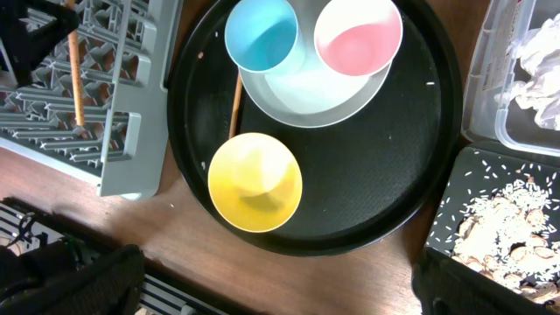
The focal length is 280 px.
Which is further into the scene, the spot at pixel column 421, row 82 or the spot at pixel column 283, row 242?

The spot at pixel column 283, row 242.

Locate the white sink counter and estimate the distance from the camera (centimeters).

No white sink counter in this image.

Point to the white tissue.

column 538, row 52

